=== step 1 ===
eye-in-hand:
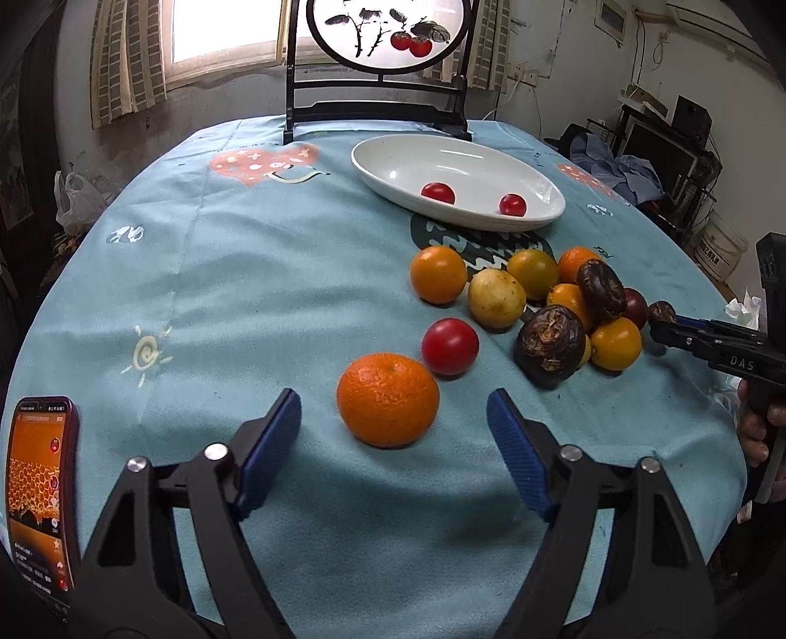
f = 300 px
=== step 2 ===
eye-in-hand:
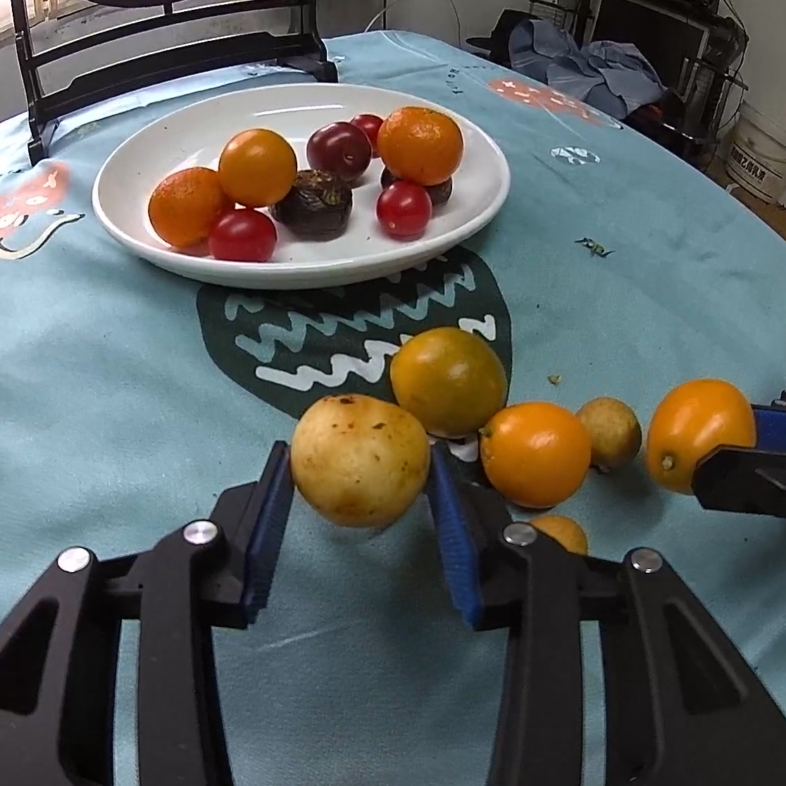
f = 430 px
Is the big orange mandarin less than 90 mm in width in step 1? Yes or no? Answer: Yes
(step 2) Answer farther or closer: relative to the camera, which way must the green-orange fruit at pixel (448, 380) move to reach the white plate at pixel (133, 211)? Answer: Farther
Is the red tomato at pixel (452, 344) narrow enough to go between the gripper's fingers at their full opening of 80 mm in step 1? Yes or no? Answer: Yes
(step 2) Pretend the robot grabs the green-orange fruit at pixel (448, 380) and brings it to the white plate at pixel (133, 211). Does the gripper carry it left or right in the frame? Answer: Left
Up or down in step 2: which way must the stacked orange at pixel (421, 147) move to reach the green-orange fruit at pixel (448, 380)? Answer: Down
